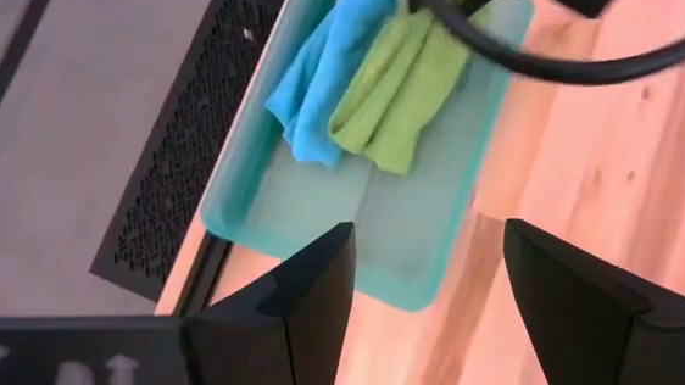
Q: how far are the fingertips from the teal basket at (406, 233), in inches? No need to be exact. Return JSON.
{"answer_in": 9}
Is the gap between the fingertips and the sky blue towel at (322, 74) smaller than 20 inches? Return JSON.
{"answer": true}
If I'm the end effector, what's the offset to the lime green towel at (400, 91) from my fingertips, in inches? No need to be exact. Return JSON. Use signs: + is right and down and forward.
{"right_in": 0, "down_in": 0, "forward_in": 9}
